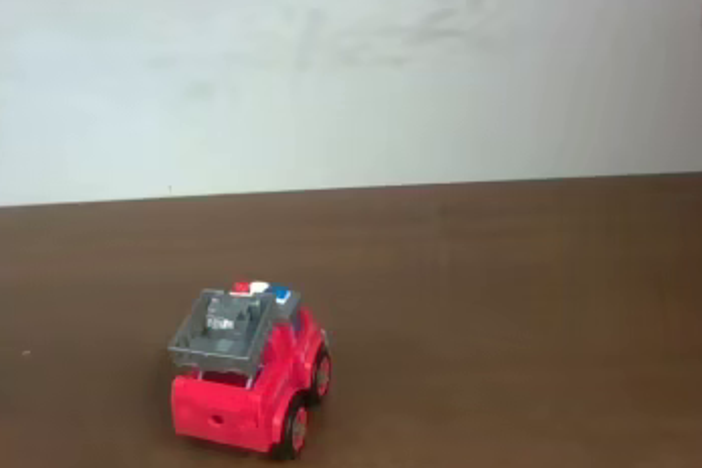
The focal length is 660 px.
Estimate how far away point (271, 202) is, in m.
0.599
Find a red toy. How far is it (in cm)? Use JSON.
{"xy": [247, 347], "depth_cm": 30.0}
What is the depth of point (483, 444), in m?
0.331
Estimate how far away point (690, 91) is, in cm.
55.4
